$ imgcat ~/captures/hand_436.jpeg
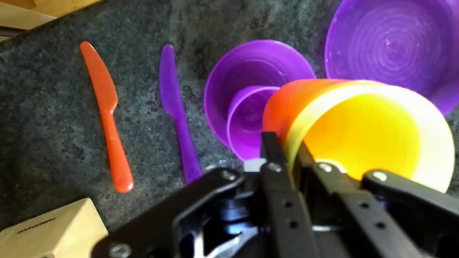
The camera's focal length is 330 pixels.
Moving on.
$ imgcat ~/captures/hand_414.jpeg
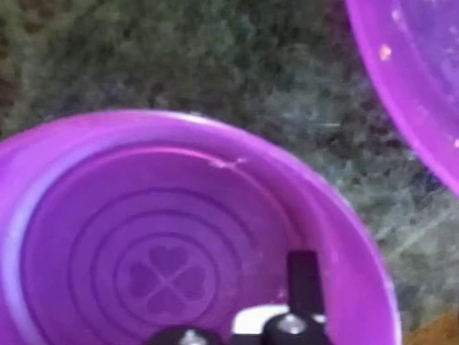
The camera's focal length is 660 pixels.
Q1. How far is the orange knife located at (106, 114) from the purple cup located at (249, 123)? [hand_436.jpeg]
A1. 161 mm.

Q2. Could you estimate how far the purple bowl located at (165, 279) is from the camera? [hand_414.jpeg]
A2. 197 mm.

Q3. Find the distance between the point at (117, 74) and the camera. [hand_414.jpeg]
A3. 183 mm.

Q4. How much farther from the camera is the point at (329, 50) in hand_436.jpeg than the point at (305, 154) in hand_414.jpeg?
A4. 185 mm.

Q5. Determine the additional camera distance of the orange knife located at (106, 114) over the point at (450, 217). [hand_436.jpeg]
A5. 260 mm.

